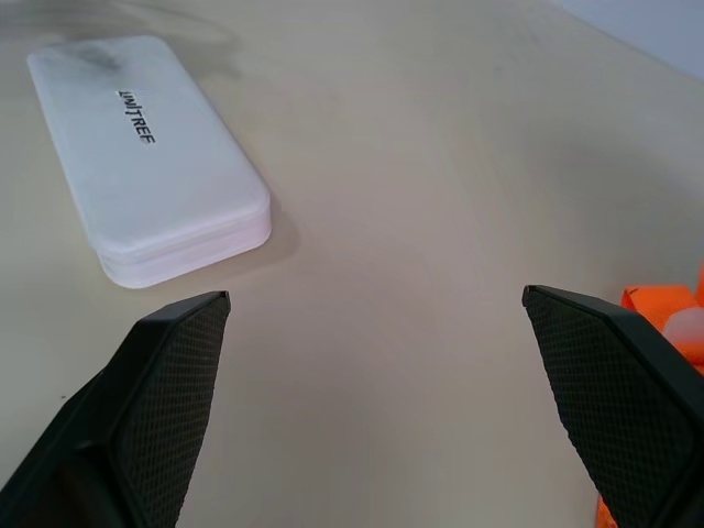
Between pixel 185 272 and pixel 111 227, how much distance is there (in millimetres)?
36

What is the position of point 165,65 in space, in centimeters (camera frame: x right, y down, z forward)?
(-10.3, -11.3, 24.4)

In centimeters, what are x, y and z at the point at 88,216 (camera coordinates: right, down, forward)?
(-10.4, -1.9, 17.4)

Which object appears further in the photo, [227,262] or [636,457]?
[227,262]

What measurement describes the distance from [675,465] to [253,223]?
16.9 cm

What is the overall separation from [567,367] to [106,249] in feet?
0.53

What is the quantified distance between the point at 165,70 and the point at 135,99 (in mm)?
32

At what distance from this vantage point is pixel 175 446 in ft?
0.22

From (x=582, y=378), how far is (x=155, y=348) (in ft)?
0.23

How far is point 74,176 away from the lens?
185mm

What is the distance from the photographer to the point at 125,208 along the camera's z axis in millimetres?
178

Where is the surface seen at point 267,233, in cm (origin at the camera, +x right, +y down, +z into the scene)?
(-3.8, -1.4, 21.1)

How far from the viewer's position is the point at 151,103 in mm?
221

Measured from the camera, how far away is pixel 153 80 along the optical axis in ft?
0.77

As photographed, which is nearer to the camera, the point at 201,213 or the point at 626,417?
the point at 626,417

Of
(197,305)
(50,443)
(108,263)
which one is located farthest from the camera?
(108,263)

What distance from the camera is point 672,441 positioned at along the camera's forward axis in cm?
5.7

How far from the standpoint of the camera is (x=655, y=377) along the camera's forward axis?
0.06 m

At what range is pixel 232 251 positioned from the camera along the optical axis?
0.659 feet

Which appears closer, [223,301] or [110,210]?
[223,301]

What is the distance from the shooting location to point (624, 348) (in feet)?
0.21

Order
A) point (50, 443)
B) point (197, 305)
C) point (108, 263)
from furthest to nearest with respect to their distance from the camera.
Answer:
point (108, 263), point (197, 305), point (50, 443)
